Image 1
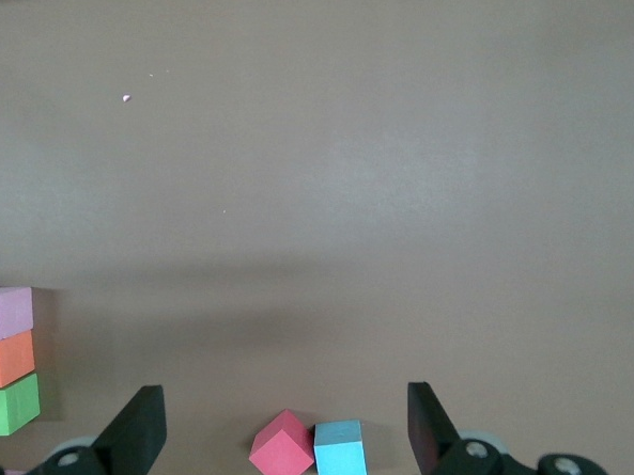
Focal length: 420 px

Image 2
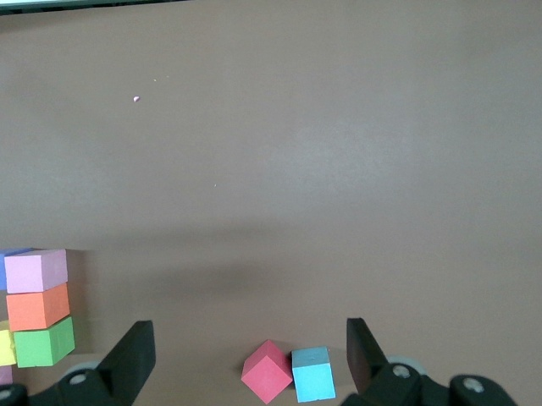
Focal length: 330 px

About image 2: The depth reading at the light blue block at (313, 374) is 52 cm.
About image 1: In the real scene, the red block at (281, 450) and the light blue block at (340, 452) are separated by 7 cm, point to point.
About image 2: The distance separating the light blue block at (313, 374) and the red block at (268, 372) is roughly 7 cm.
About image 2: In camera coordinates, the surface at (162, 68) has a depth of 56 cm.
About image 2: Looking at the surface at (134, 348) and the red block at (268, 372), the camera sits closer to the surface at (134, 348).
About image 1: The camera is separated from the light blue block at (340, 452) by 52 cm.
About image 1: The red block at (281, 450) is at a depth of 52 cm.
